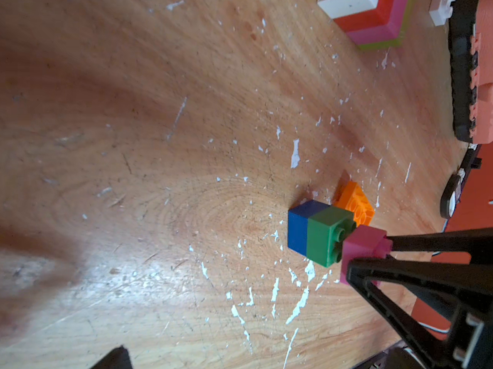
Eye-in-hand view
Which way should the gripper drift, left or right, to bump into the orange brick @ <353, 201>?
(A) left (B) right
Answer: B
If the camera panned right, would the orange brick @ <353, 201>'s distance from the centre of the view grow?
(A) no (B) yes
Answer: A
